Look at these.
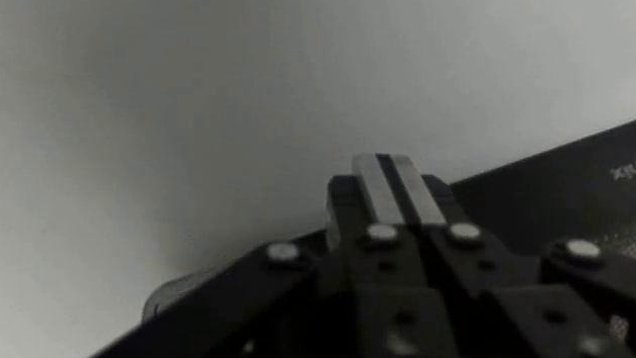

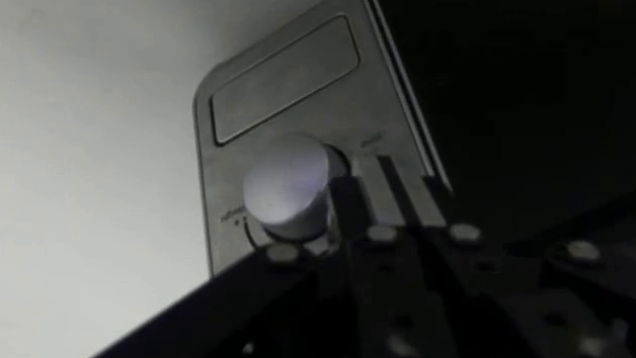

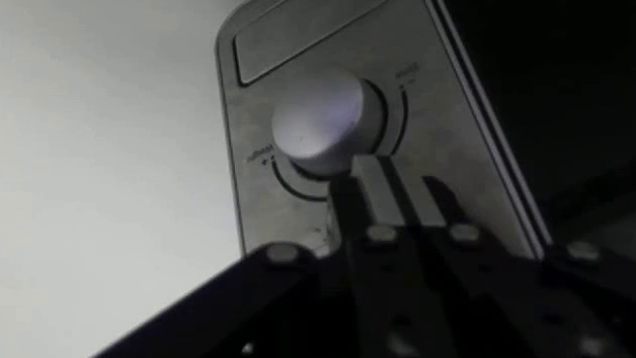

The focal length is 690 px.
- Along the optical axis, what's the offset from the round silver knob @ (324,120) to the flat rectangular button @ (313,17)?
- Approximately 3 centimetres
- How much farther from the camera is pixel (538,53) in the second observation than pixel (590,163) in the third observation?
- 3 centimetres
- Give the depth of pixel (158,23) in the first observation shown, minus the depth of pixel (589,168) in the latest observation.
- 12 centimetres
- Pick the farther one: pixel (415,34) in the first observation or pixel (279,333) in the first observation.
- Pixel (415,34) in the first observation
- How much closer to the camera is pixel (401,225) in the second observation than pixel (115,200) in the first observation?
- 22 centimetres
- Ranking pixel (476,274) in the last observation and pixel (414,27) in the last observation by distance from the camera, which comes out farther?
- Pixel (414,27) in the last observation
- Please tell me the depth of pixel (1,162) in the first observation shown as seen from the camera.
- Approximately 33 centimetres
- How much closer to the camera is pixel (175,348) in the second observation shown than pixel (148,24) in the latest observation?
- 16 centimetres
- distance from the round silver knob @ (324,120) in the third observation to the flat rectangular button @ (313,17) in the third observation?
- Approximately 5 centimetres
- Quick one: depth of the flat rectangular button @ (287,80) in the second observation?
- Approximately 24 centimetres
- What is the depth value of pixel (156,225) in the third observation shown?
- Approximately 38 centimetres
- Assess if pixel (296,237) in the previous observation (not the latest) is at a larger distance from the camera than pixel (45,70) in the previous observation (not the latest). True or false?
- False
